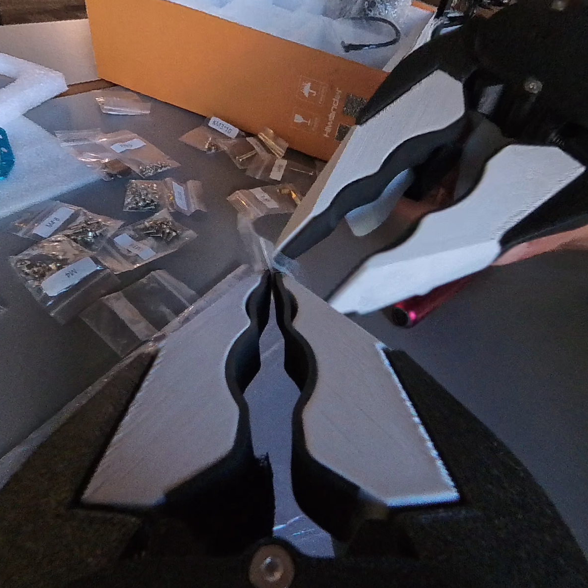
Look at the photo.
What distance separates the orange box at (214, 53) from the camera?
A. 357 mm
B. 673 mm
A
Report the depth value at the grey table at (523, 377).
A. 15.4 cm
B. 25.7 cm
B
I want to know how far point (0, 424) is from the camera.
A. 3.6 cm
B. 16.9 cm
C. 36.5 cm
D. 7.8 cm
B
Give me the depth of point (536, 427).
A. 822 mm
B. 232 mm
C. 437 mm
B
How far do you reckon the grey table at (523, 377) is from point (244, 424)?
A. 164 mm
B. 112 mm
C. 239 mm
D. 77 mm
C
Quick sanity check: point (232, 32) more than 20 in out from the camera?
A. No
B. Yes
A
